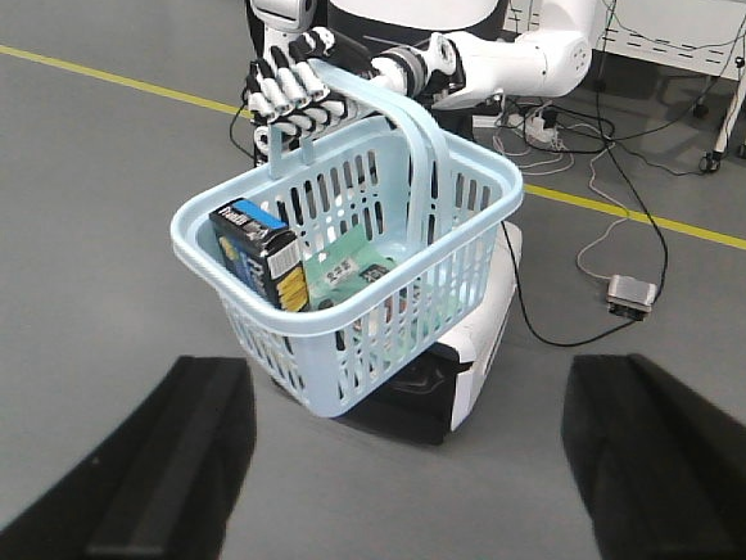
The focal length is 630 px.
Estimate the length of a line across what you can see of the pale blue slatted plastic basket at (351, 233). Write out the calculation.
Real span: about 26.1 cm
Edge pixels: (270, 160), (453, 326)
Span in the image = sqrt((453 - 270)^2 + (326 - 160)^2) = 247 px
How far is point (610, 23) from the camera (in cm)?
238.7
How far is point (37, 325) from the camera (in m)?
1.487
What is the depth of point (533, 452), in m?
1.343
